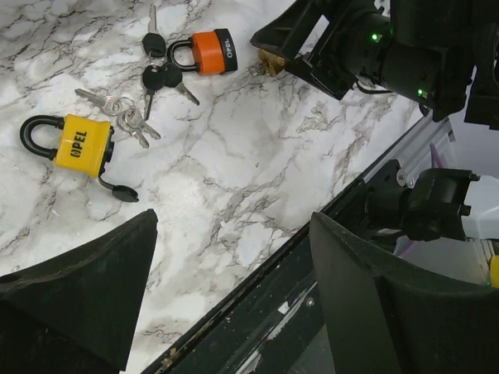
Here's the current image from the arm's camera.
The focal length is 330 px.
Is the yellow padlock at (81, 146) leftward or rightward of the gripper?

The side of the gripper that the yellow padlock at (81, 146) is on is the left.

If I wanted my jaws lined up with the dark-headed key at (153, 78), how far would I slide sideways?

The arm's lateral step to align the jaws with the dark-headed key at (153, 78) is 8.5 cm left.

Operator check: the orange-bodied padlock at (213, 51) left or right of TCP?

To bring the tool in line with the orange-bodied padlock at (213, 51), nudge it left.

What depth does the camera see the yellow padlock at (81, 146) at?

The range from the camera to the yellow padlock at (81, 146) is 26.2 cm.

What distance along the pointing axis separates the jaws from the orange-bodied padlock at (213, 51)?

Only counting the approach direction, the orange-bodied padlock at (213, 51) is forward of the fingertip plane by 23.8 cm.

